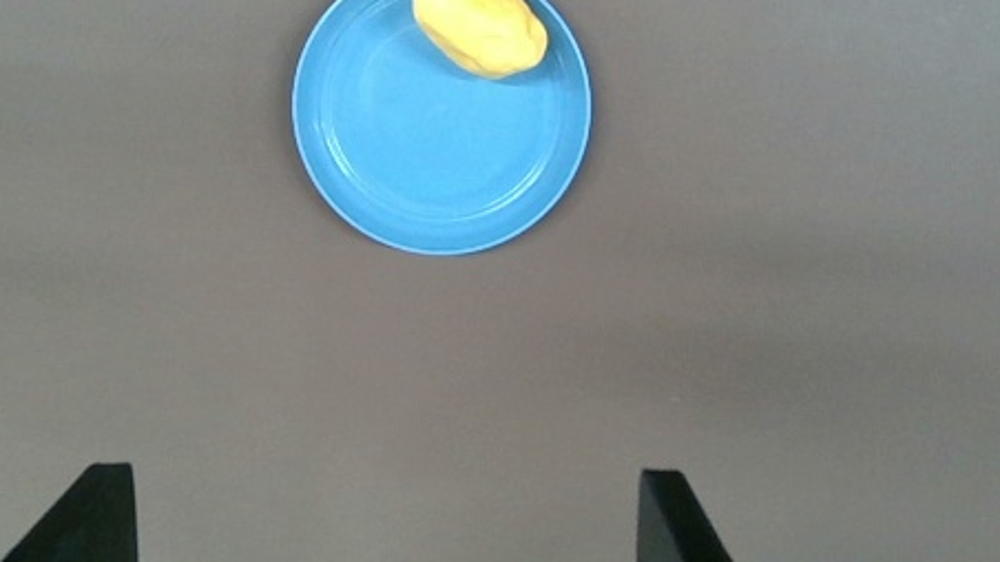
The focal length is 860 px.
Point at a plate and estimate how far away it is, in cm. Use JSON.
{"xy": [436, 151], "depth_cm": 59.7}
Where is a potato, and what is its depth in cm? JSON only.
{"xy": [481, 18], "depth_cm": 53.5}
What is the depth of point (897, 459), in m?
0.638
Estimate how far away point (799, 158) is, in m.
0.596
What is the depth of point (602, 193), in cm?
60.3
